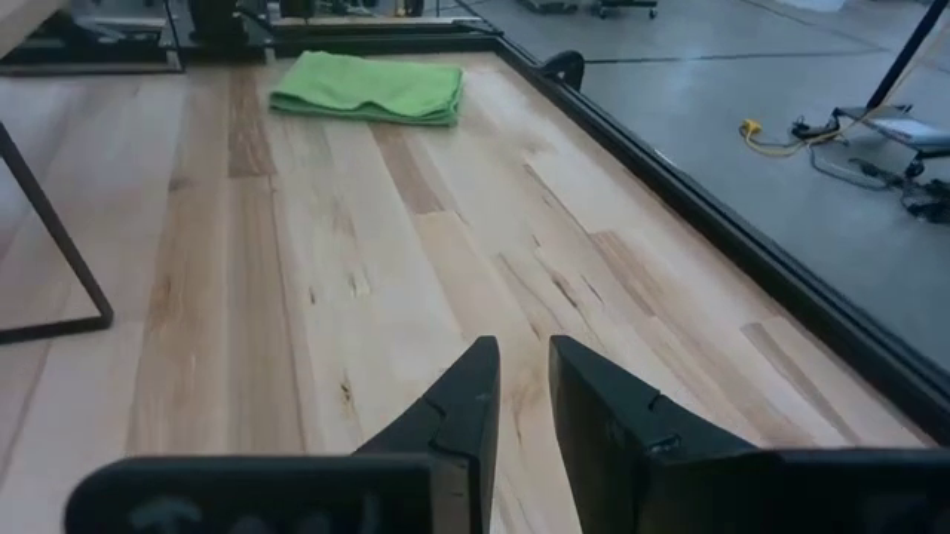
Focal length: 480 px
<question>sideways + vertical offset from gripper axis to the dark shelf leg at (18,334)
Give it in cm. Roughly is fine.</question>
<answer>left: 26, down: 7</answer>
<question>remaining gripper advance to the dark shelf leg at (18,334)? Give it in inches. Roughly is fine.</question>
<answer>5</answer>
